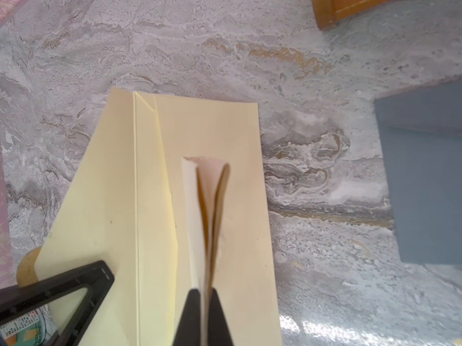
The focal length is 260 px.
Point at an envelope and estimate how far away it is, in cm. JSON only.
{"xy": [121, 217], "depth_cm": 16.6}
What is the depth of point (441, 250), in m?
0.17
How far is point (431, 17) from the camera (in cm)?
16.9
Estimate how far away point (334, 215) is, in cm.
20.3
